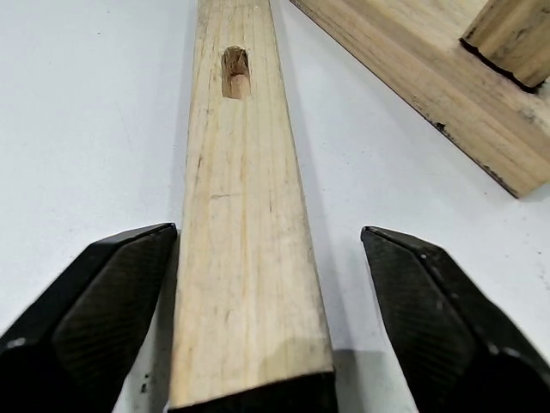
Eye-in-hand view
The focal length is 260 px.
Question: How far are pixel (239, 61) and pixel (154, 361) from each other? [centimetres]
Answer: roughly 11.7 centimetres

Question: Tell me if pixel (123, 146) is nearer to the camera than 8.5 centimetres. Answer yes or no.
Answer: no

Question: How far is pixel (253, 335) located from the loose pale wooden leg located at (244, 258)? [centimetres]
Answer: roughly 1.9 centimetres

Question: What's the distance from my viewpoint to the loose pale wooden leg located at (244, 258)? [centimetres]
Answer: roughly 6.8 centimetres

